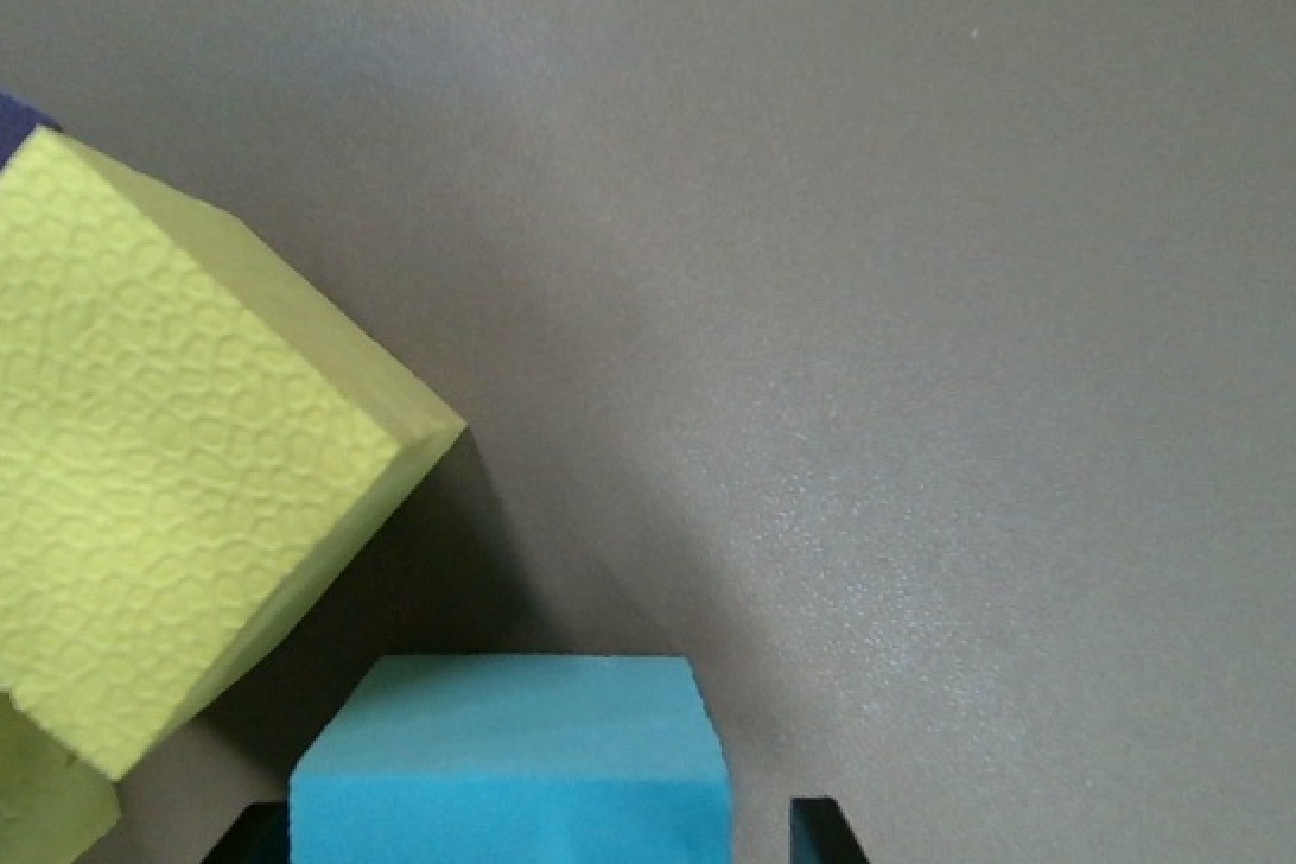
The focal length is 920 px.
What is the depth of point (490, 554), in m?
0.181
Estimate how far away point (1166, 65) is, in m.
0.174
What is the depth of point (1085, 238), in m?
0.177
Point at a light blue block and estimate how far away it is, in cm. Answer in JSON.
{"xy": [509, 822], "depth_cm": 12.2}
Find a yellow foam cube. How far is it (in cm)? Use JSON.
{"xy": [122, 442], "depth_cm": 11.6}
